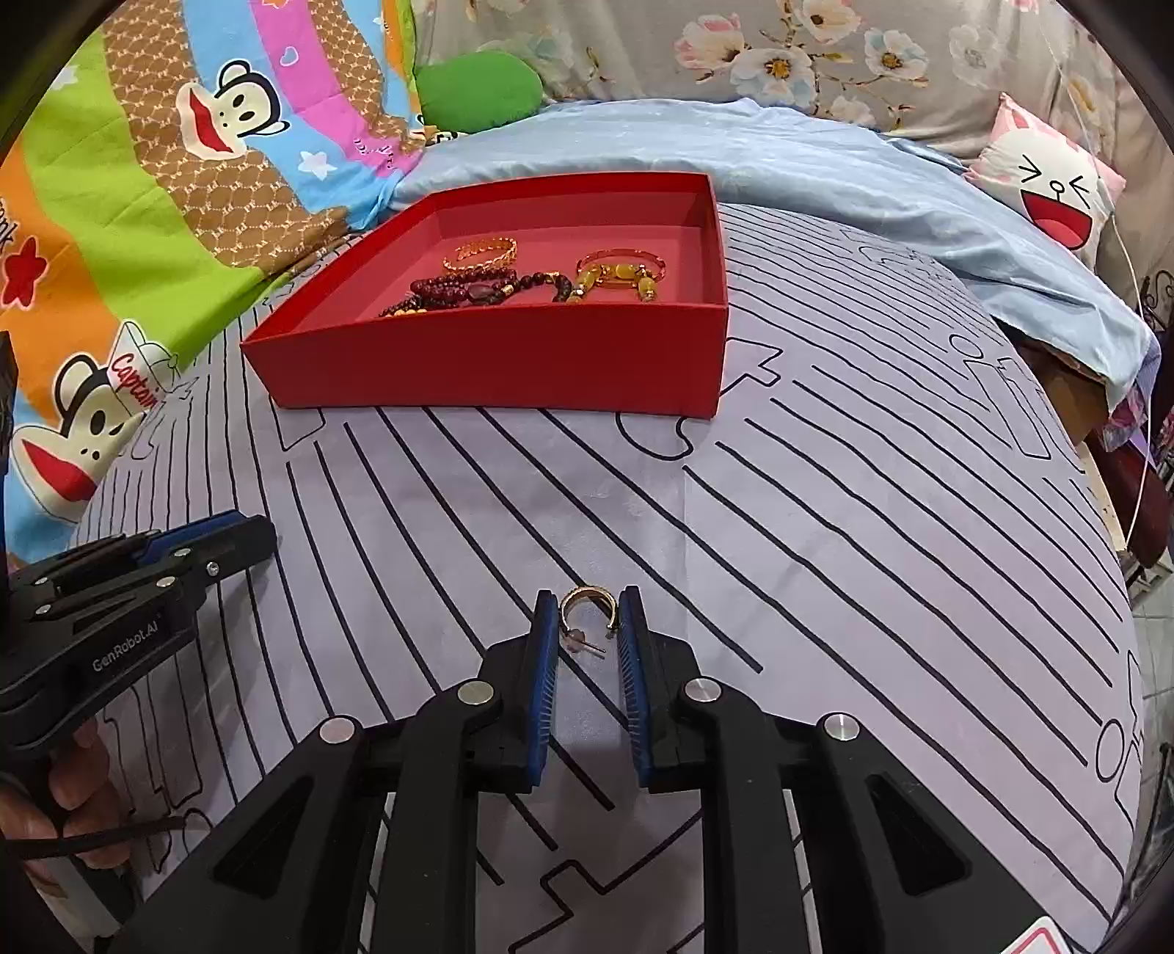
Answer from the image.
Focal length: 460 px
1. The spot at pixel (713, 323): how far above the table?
4.7 centimeters
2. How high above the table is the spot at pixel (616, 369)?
2.5 centimeters
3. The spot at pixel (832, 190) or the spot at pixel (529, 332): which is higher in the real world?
the spot at pixel (529, 332)
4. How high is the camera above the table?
12.4 centimeters
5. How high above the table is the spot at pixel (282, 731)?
0.0 centimeters
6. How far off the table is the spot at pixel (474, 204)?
3.3 centimeters
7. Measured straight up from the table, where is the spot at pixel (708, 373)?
2.5 centimeters
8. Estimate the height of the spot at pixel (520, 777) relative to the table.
4.8 centimeters
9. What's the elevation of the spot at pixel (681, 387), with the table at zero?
1.7 centimeters
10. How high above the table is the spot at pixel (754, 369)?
0.0 centimeters
